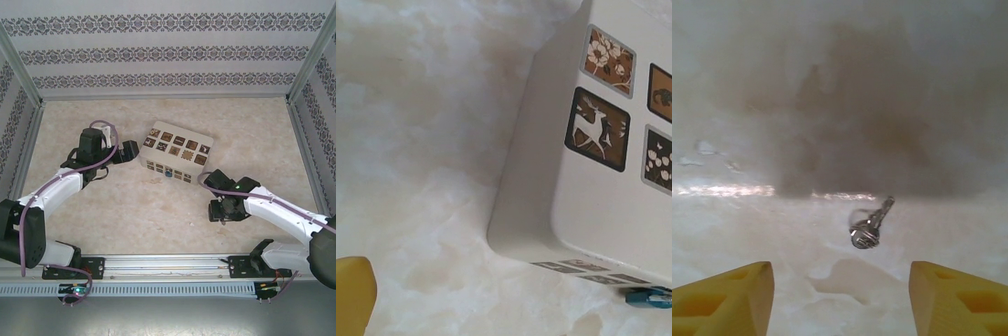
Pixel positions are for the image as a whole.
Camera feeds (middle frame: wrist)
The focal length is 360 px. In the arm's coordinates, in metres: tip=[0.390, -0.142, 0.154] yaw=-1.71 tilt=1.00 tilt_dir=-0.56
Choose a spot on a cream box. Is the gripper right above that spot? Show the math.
Cream box: at (629, 199)
Going straight down, the gripper lands at: (418, 292)
Offset right in the image ~ 0.081 m
Offset up in the image ~ 0.047 m
Image right, in the arm's axes = (cos(yaw), sin(yaw)) = (cos(-1.71), sin(-1.71)) = (-0.139, -0.990)
Image up, in the arm's axes = (-sin(yaw), cos(yaw)) = (0.990, -0.139)
Move = offset right * image right + offset up * image up = 0.081 * (-0.139, -0.990) + 0.047 * (0.990, -0.139) = (0.035, -0.087) m
New position = tip + move = (0.390, -0.142) + (0.035, -0.087) = (0.425, -0.229) m
Length of the move = sqrt(0.035**2 + (-0.087)**2) = 0.094 m
Lined up (within 0.02 m)? 0.094 >= 0.02, so no
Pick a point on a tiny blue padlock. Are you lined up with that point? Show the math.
Tiny blue padlock: at (652, 297)
Going straight down, the gripper lands at: (418, 292)
Offset right in the image ~ 0.145 m
Offset up in the image ~ 0.000 m
Image right, in the arm's axes = (cos(yaw), sin(yaw)) = (cos(-1.71), sin(-1.71)) = (-0.139, -0.990)
Image up, in the arm's axes = (-sin(yaw), cos(yaw)) = (0.990, -0.139)
Move = offset right * image right + offset up * image up = 0.145 * (-0.139, -0.990) + 0.000 * (0.990, -0.139) = (-0.020, -0.144) m
New position = tip + move = (0.390, -0.142) + (-0.020, -0.144) = (0.370, -0.286) m
Length of the move = sqrt((-0.020)**2 + (-0.144)**2) = 0.145 m
Lined up (within 0.02 m)? 0.145 >= 0.02, so no
